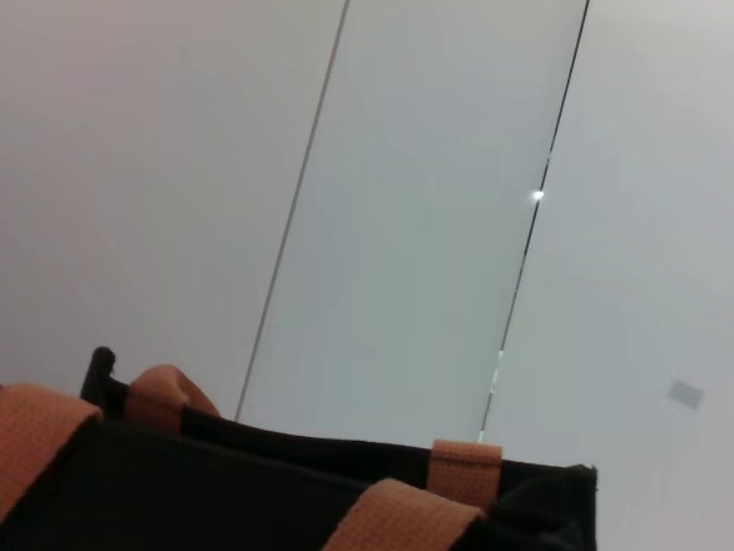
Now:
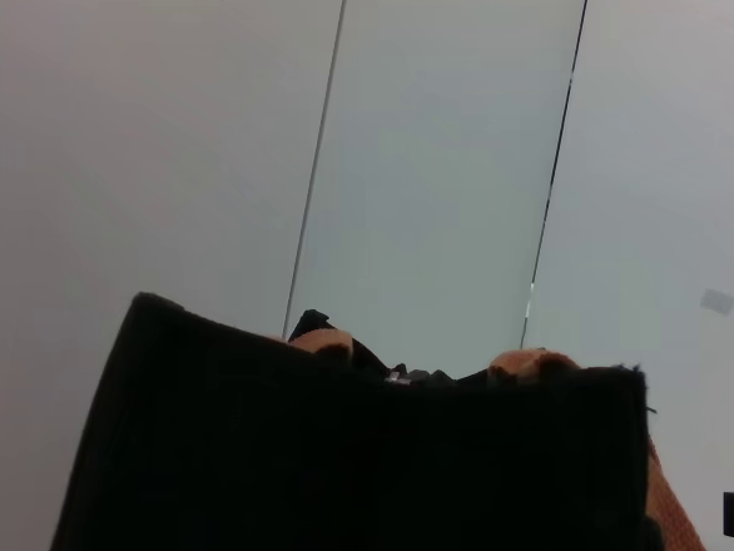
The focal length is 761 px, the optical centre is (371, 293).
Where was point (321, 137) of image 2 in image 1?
[298, 193]
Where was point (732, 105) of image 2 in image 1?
[711, 194]
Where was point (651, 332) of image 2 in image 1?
[617, 415]
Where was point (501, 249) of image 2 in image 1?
[471, 317]
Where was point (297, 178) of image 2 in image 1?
[269, 234]
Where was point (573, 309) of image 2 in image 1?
[538, 384]
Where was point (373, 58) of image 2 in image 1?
[360, 116]
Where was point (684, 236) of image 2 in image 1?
[655, 320]
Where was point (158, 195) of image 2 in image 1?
[118, 245]
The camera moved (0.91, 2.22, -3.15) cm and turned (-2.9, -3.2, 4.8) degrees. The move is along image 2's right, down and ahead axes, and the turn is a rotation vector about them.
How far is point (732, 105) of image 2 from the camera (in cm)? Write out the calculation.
Same point in image 1: (711, 194)
Lens distortion: small
Without the rotation = (711, 194) rotated by (2.9, 3.2, -4.8) degrees = (755, 120)
Parallax in x = 755 − 732 = 23 px
Pixels from centre = 755 − 371 = 384 px
Depth = (focal length × move right − pixels from centre × move ahead) / parallax = (761 × 0.91 − 384 × (-3.15)) / 23 = (692.51 − (-1209.6)) / 23 = 1902.11 / 23 = 82.7 cm
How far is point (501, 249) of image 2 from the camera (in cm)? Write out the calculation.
Same point in image 1: (471, 317)
Lens distortion: small
Without the rotation = (471, 317) rotated by (2.9, 3.2, -4.8) degrees = (515, 268)
Parallax in y = 268 − 249 = 19 px
Pixels from centre = 268 − 293 = -25 px
Depth = (focal length × move down − pixels from centre × move ahead) / parallax = (761 × 2.22 − (-25) × (-3.15)) / 19 = (1689.42 − 78.75) / 19 = 1610.67 / 19 = 84.8 cm
